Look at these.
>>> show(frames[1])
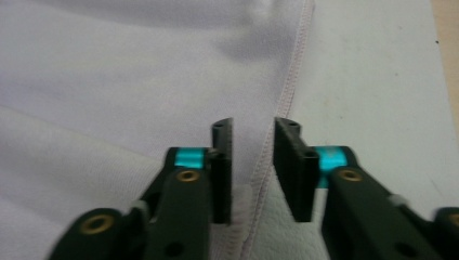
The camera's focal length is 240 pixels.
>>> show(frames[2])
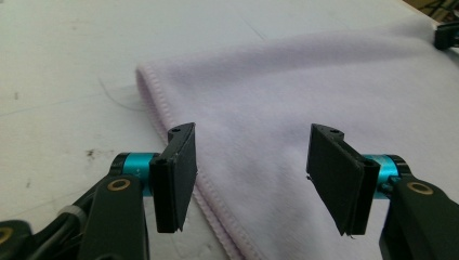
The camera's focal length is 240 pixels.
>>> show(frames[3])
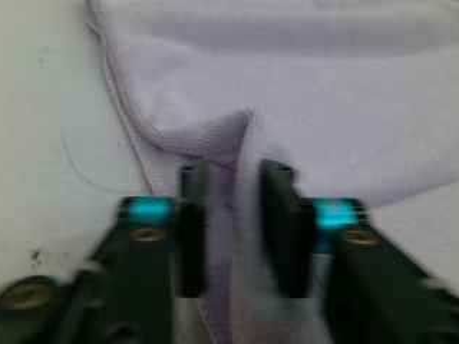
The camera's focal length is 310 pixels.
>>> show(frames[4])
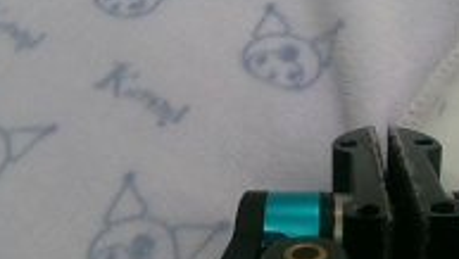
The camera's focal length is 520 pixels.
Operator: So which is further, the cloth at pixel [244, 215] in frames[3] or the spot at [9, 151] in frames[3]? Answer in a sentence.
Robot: For the cloth at pixel [244, 215] in frames[3] versus the spot at [9, 151] in frames[3], the deeper object is the spot at [9, 151] in frames[3].
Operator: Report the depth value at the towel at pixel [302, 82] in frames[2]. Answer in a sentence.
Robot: The range from the camera to the towel at pixel [302, 82] in frames[2] is 19.1 cm.
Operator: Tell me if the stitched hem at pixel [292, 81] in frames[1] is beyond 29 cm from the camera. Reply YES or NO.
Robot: NO
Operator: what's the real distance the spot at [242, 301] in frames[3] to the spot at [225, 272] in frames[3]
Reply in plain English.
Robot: Straight-line distance, the spot at [242, 301] in frames[3] to the spot at [225, 272] in frames[3]: 1.2 cm.
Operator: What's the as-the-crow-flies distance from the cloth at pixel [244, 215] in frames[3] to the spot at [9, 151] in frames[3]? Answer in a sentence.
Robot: Measured point to point, the cloth at pixel [244, 215] in frames[3] and the spot at [9, 151] in frames[3] are 10.4 cm apart.
